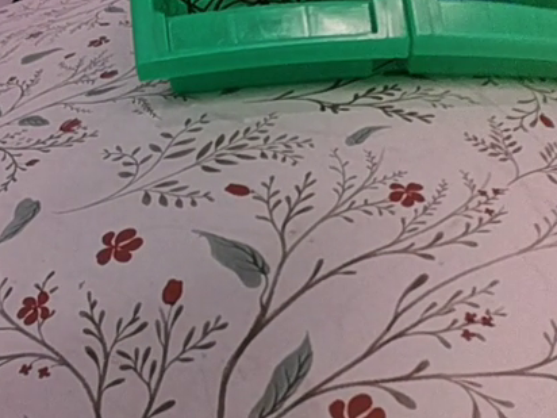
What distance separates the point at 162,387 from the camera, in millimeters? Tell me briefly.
In this image, the depth of the point at 162,387 is roughly 114 mm.

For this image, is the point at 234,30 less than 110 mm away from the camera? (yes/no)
no

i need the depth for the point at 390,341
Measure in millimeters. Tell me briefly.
The camera is separated from the point at 390,341 by 123 mm.

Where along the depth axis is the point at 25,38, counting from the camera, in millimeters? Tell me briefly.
The point at 25,38 sits 316 mm from the camera.

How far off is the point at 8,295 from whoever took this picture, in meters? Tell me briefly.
The point at 8,295 lies at roughly 0.135 m from the camera.

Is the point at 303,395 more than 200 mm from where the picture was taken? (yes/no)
no

